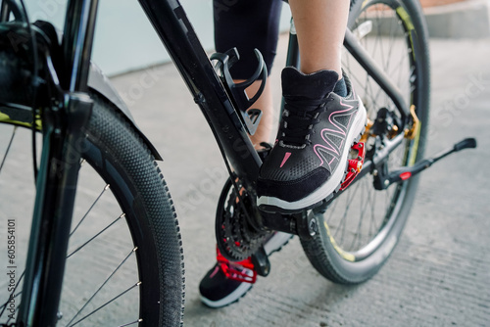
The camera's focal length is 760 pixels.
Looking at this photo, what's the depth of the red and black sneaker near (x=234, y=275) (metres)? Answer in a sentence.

In camera coordinates, the red and black sneaker near (x=234, y=275) has a depth of 1.288 metres.

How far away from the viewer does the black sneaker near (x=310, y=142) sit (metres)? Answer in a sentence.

The distance between the camera and the black sneaker near (x=310, y=142) comes out to 1.079 metres.

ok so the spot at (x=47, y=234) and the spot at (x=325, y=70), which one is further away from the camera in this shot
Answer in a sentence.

Of the pair the spot at (x=47, y=234) and the spot at (x=325, y=70), the one farther out is the spot at (x=325, y=70).

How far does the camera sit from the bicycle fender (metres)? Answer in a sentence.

The distance from the camera to the bicycle fender is 0.949 metres.

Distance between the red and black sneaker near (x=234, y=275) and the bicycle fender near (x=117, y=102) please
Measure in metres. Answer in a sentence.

The distance of the red and black sneaker near (x=234, y=275) from the bicycle fender near (x=117, y=102) is about 0.455 metres.

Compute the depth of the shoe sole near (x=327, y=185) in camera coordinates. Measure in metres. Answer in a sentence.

The depth of the shoe sole near (x=327, y=185) is 1.091 metres.

